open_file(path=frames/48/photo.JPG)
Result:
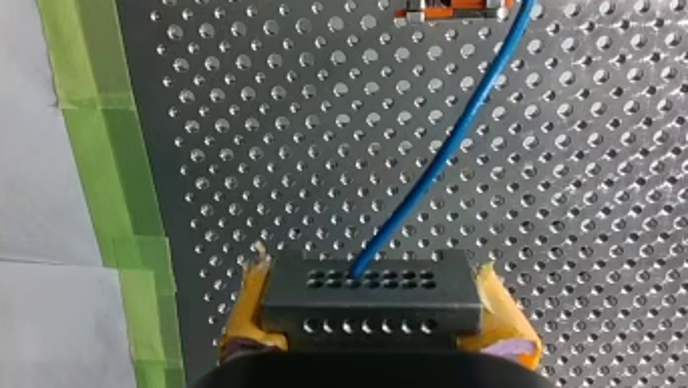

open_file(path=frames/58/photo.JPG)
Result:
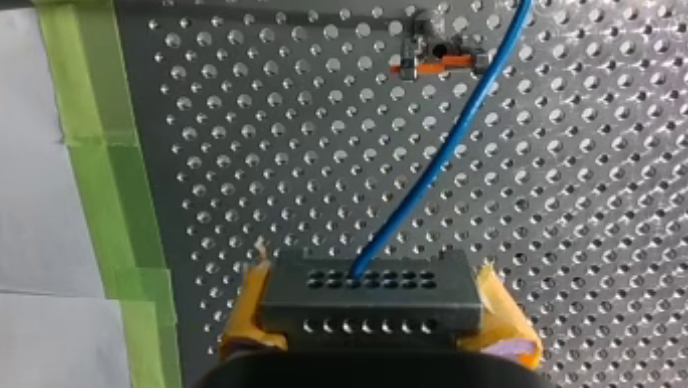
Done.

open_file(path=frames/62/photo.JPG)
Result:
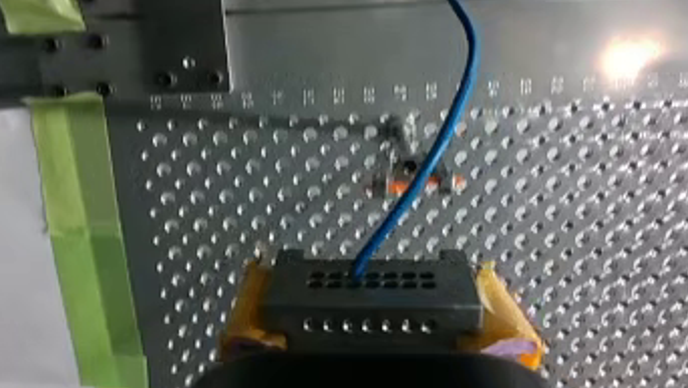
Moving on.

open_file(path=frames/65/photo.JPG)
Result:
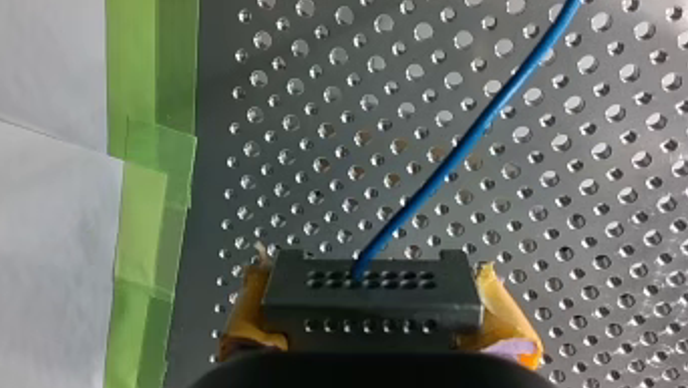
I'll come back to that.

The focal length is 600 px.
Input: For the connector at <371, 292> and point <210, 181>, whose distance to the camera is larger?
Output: Point <210, 181>
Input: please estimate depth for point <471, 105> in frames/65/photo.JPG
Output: 31.0 centimetres
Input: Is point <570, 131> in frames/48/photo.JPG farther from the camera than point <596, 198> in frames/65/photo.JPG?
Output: Yes
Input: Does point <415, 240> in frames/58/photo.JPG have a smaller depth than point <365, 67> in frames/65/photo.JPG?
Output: No
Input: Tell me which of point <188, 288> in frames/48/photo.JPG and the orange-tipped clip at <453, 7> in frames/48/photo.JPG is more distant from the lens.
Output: Point <188, 288> in frames/48/photo.JPG
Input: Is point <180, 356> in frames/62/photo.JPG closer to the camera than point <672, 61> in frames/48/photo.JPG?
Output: No
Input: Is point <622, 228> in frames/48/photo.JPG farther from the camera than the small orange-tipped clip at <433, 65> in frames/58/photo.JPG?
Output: Yes
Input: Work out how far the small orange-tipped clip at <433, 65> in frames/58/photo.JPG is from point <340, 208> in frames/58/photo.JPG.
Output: 20.6 centimetres
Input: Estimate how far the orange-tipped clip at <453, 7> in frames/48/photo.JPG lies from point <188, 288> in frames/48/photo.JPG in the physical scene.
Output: 31.6 centimetres
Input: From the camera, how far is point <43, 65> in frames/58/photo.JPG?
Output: 39.9 centimetres
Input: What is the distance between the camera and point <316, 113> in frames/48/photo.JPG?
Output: 39.2 centimetres
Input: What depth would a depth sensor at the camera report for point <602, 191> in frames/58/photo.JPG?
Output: 39.8 centimetres
